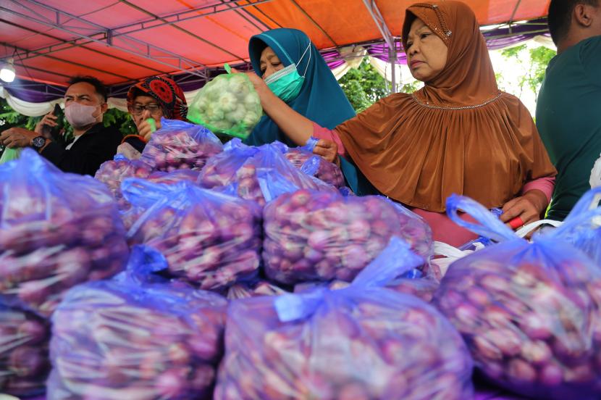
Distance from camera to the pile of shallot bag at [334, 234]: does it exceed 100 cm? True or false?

False

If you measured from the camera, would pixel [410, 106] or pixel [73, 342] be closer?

Pixel [73, 342]

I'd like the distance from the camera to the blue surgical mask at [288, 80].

Roughly 120.5 cm

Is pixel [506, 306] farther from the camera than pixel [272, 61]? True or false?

False

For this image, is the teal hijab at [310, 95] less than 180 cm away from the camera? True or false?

True

